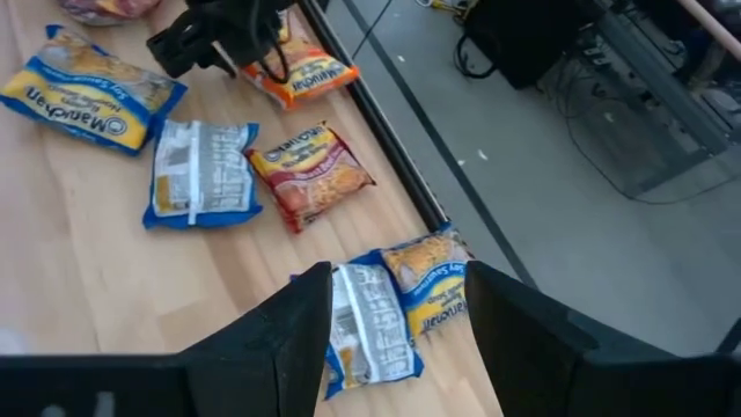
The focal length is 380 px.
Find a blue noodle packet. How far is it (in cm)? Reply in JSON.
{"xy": [202, 189], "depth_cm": 38.6}
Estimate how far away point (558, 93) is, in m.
2.69
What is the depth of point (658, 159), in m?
2.55
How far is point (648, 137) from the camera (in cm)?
254.4
